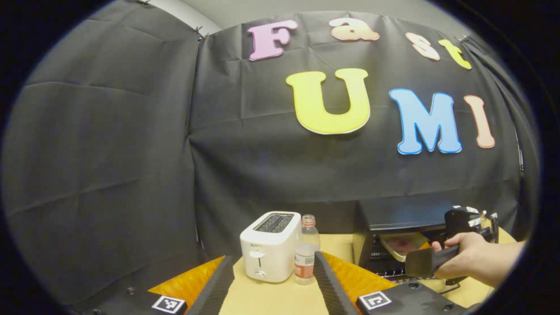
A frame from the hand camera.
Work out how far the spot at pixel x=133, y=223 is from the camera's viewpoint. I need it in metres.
0.458 m.
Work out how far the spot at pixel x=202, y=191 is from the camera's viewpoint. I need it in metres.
0.807 m.
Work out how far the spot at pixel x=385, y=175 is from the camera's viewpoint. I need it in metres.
0.645 m.
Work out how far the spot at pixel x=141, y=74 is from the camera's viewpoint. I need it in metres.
0.542 m.
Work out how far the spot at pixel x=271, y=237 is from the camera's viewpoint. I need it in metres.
0.407 m.
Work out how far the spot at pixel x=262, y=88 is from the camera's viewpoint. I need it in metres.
0.783 m.
